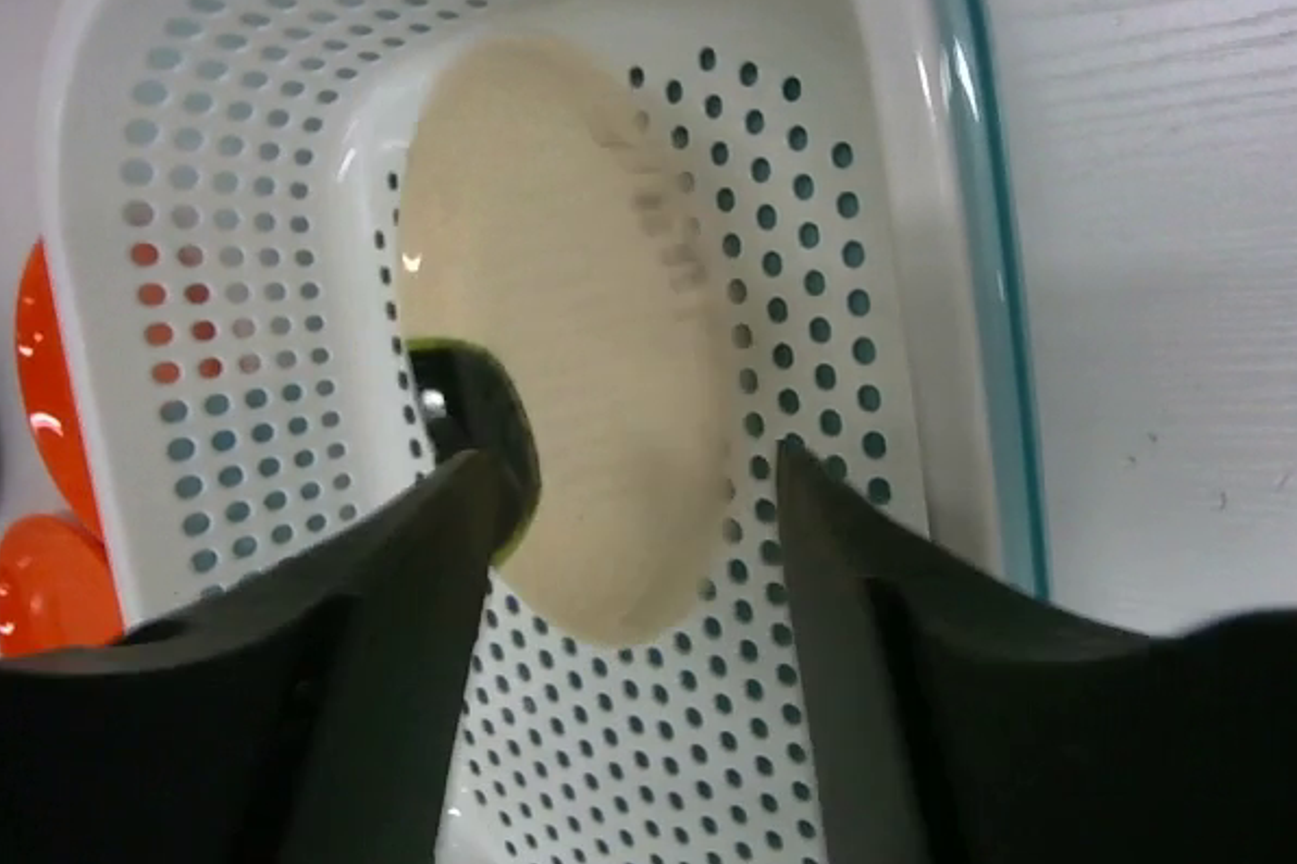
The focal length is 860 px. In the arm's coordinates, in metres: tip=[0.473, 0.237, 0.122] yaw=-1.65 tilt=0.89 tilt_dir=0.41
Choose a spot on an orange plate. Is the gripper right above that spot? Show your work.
Orange plate: pixel (48, 403)
Spot straight below the gripper: (811, 393)
Gap right in the picture ~ -0.373 m
Gap up in the picture ~ -0.031 m
Picture right, in the arm's axes = (cos(yaw), sin(yaw)) = (cos(-1.65), sin(-1.65)) = (-0.079, -0.997)
Picture up, in the arm's axes = (-sin(yaw), cos(yaw)) = (0.997, -0.079)
Move = gap right * picture right + gap up * picture up = -0.373 * (-0.079, -0.997) + (-0.031) * (0.997, -0.079) = (-0.001, 0.374) m
Goal = tip + move = (0.473, 0.237) + (-0.001, 0.374) = (0.472, 0.611) m
Length of the move = sqrt((-0.001)**2 + 0.374**2) = 0.374 m
Lined up (within 0.02 m)? 0.374 >= 0.02, so no
